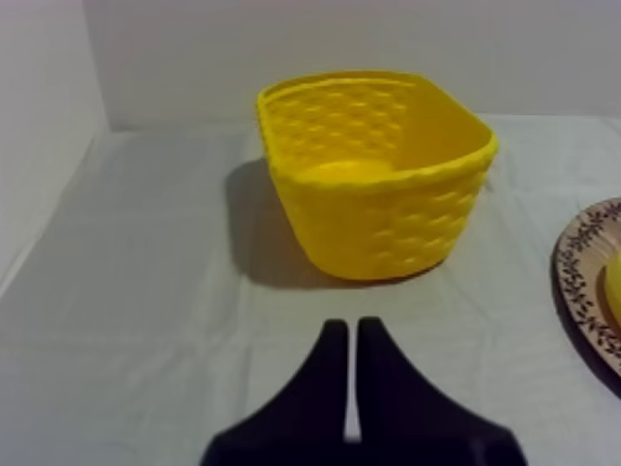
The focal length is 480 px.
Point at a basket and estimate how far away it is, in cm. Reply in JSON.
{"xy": [381, 151], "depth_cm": 56.4}
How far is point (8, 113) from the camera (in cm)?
42.1
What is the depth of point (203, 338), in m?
0.367
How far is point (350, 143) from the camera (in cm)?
56.0
